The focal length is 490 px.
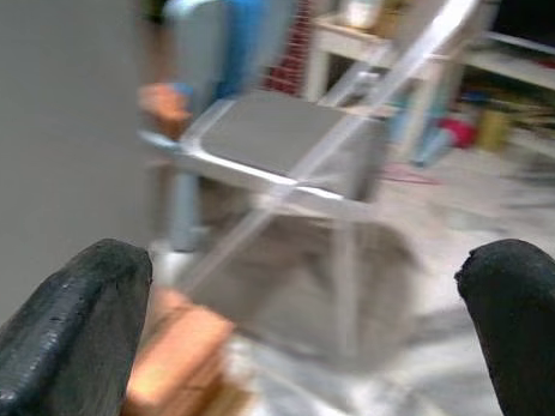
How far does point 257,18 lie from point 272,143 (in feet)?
1.006

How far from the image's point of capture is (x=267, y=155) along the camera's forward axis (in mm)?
926

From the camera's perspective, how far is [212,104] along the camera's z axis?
3.674 ft

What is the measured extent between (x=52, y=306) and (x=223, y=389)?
0.901 meters

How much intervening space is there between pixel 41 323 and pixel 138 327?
0.033 meters

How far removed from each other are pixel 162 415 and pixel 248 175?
17.02 inches

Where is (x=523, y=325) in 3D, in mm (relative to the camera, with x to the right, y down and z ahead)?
(41, 20, 80)

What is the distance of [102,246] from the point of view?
0.087 metres

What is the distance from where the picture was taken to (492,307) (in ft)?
0.296

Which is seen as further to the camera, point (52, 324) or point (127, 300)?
point (127, 300)

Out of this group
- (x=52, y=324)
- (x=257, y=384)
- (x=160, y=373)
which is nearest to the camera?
(x=52, y=324)

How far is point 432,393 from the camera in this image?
3.274 feet

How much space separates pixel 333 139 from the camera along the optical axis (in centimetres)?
80.6

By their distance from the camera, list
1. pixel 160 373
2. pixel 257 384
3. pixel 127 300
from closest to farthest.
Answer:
pixel 127 300
pixel 160 373
pixel 257 384

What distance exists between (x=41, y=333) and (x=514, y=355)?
76 millimetres

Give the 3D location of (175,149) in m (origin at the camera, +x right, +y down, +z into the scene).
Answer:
(-0.237, -0.135, 1.128)

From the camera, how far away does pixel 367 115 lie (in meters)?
0.780

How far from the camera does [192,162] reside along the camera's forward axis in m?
0.918

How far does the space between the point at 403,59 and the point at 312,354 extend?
63.6 centimetres

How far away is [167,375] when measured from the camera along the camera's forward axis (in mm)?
758

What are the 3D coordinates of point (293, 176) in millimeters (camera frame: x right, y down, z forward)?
(27, -53, 850)

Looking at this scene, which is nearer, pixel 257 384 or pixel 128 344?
pixel 128 344

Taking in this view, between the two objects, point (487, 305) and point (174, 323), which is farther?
point (174, 323)
